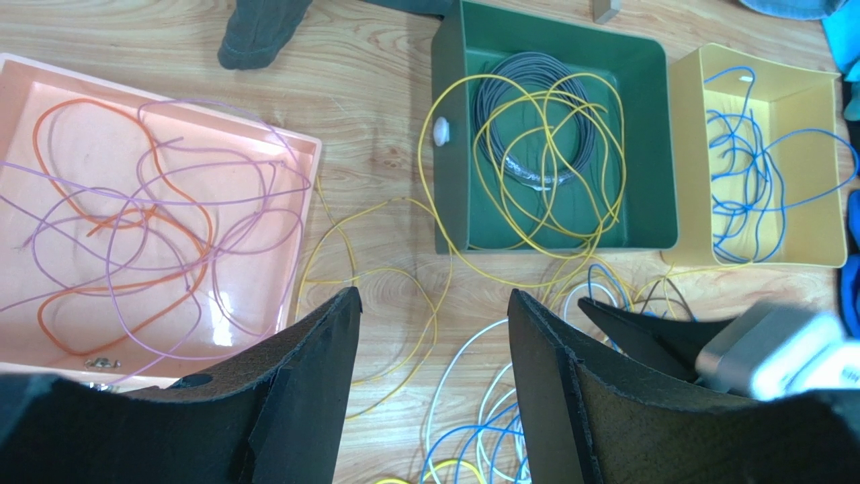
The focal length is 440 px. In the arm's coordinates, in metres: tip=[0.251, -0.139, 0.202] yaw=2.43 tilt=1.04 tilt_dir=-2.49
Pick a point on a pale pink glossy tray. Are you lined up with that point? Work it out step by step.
Pale pink glossy tray: pixel (25, 96)
Where the gripper would land if it went straight down: (353, 303)
Gap right in the picture ≈ -0.210 m
Gap up in the picture ≈ 0.127 m
Picture right, in the arm's axes = (cos(yaw), sin(yaw)) = (cos(2.43), sin(2.43)) = (-0.757, 0.653)
Picture up, in the arm's axes = (-sin(yaw), cos(yaw)) = (-0.653, -0.757)
Move = gap right × picture right + gap up × picture up = -0.210 × (-0.757, 0.653) + 0.127 × (-0.653, -0.757) = (0.076, -0.233) m
New position = tip + move = (0.251, -0.139) + (0.076, -0.233) = (0.327, -0.372) m
Distance to move = √(0.076² + (-0.233)²) = 0.245 m
Lined up (within 0.02 m)? 0.245 ≥ 0.02, so no
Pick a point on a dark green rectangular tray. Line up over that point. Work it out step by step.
Dark green rectangular tray: pixel (646, 151)
Where the gripper would land if it went straight down: (353, 303)
Gap right in the picture ≈ 0.253 m
Gap up in the picture ≈ 0.138 m
Picture right, in the arm's axes = (cos(yaw), sin(yaw)) = (cos(2.43), sin(2.43)) = (-0.757, 0.653)
Picture up, in the arm's axes = (-sin(yaw), cos(yaw)) = (-0.653, -0.757)
Move = gap right × picture right + gap up × picture up = 0.253 × (-0.757, 0.653) + 0.138 × (-0.653, -0.757) = (-0.282, 0.061) m
New position = tip + move = (0.251, -0.139) + (-0.282, 0.061) = (-0.031, -0.078) m
Distance to move = √((-0.282)² + 0.061²) = 0.289 m
Already lined up (within 0.02 m)? 0.289 ≥ 0.02, so no
